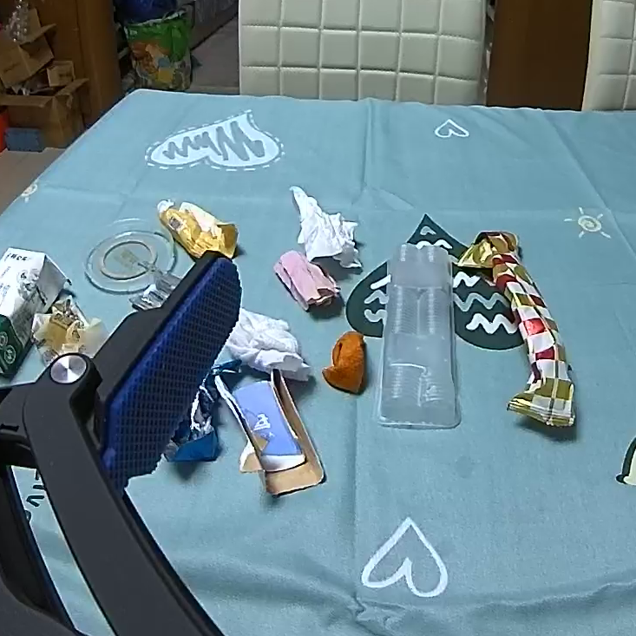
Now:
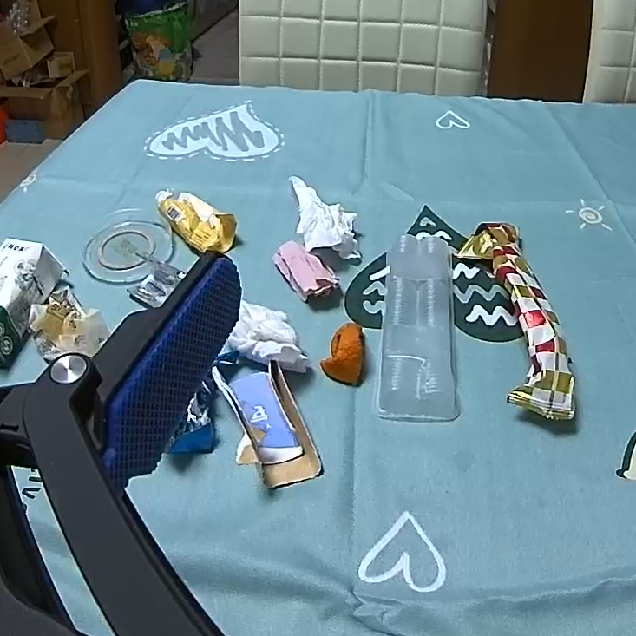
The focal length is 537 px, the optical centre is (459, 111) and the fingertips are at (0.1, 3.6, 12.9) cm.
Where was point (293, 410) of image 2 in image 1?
[295, 418]
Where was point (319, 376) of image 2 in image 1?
[321, 384]
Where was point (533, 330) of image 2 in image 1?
[533, 337]
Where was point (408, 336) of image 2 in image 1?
[409, 344]
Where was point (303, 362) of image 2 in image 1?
[305, 370]
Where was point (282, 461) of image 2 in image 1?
[285, 468]
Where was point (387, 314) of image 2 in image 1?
[388, 323]
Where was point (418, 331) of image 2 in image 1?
[419, 340]
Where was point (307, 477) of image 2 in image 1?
[309, 484]
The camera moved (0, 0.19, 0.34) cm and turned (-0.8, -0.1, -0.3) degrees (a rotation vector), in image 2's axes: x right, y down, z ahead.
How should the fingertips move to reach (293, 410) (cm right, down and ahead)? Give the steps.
In image 1: (295, 418)
Lens distortion: too large to triangulate
Depth ≈ 27.3 cm
Right of the camera ≈ -9.9 cm
Down from the camera ≈ 17.9 cm
From the fingertips = (right, down, depth) − fingertips = (-9.9, 17.9, 27.3) − (0.1, 3.6, 12.9) = (-10.0, 14.3, 14.4) cm
Between the fingers? no
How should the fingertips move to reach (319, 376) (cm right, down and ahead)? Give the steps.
In image 1: (321, 384)
Lens distortion: too large to triangulate
Depth ≈ 30.6 cm
Right of the camera ≈ -9.0 cm
Down from the camera ≈ 17.0 cm
From the fingertips = (right, down, depth) − fingertips = (-9.0, 17.0, 30.6) − (0.1, 3.6, 12.9) = (-9.1, 13.4, 17.7) cm
Between the fingers? no
